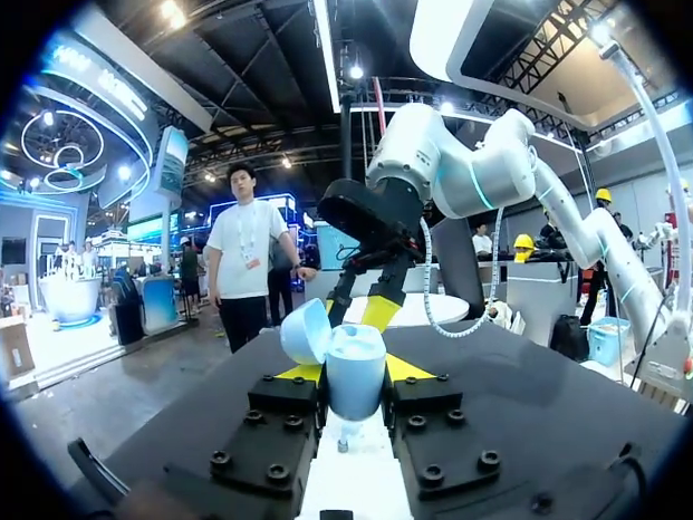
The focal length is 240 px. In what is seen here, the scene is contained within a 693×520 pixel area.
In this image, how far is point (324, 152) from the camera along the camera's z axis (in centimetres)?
572.6

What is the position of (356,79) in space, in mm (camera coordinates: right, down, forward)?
(112, -2466, 2518)

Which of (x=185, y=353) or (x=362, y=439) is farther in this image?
(x=185, y=353)

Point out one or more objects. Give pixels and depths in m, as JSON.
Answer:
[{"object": "earbud case", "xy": [355, 372], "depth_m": 0.086}]

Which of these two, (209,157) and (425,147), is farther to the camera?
(209,157)

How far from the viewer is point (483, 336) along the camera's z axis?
1.574 ft

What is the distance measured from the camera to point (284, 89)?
3.743 metres

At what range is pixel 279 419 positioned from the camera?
2.45 inches

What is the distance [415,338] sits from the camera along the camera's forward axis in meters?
0.530

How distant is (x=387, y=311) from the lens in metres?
0.195

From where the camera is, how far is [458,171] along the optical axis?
0.304 m

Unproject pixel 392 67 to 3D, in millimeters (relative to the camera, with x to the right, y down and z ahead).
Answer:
(598, -2673, 2395)

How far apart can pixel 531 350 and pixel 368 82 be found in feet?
11.535

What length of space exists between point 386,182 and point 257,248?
119.5 cm

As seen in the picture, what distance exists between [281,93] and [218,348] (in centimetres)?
471.1

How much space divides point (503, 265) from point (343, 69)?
315.5 centimetres

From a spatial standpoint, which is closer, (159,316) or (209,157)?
(159,316)

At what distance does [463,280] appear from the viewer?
1.065 m
